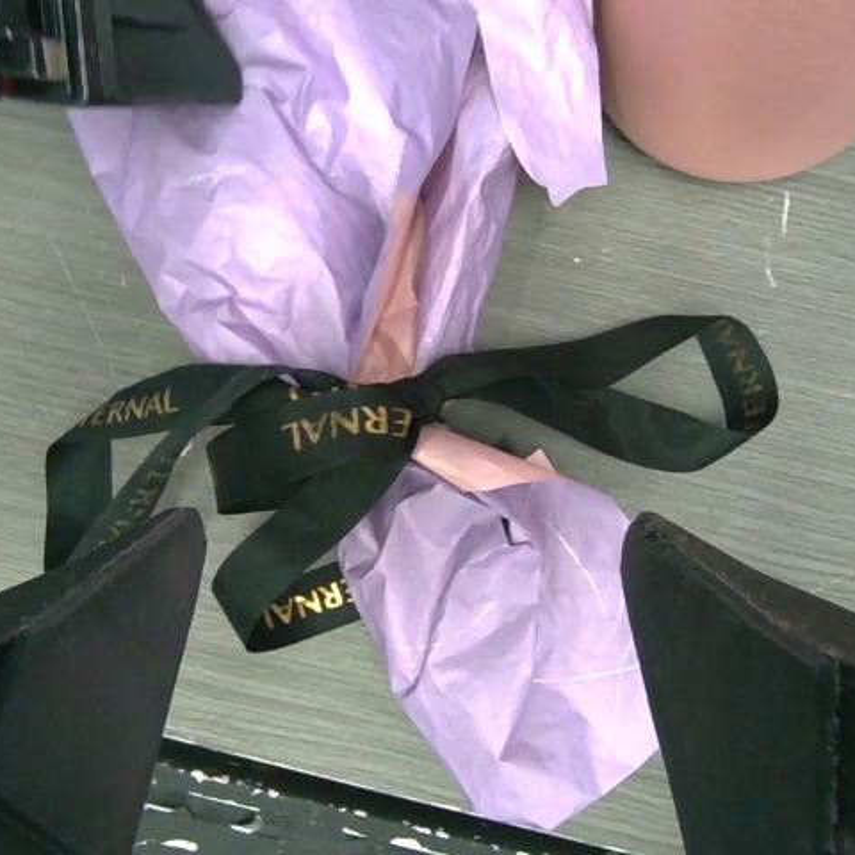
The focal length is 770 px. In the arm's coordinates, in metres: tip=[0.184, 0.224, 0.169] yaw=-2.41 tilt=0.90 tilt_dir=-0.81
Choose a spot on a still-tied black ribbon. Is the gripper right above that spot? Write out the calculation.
Still-tied black ribbon: pixel (307, 455)
Where the gripper would land: (423, 500)
Error right in the picture ≈ -0.037 m
Error up in the picture ≈ 0.016 m
Picture right, in the arm's axes = (cos(yaw), sin(yaw)) = (cos(-2.41), sin(-2.41)) = (-0.744, -0.668)
Picture up, in the arm's axes = (-sin(yaw), cos(yaw)) = (0.668, -0.744)
Move = error right × picture right + error up × picture up = -0.037 × (-0.744, -0.668) + 0.016 × (0.668, -0.744) = (0.038, 0.013) m
Goal = tip + move = (0.184, 0.224) + (0.038, 0.013) = (0.222, 0.237) m
Distance to move = √(0.038² + 0.013²) = 0.040 m
Lined up (within 0.02 m)? 0.040 ≥ 0.02, so no
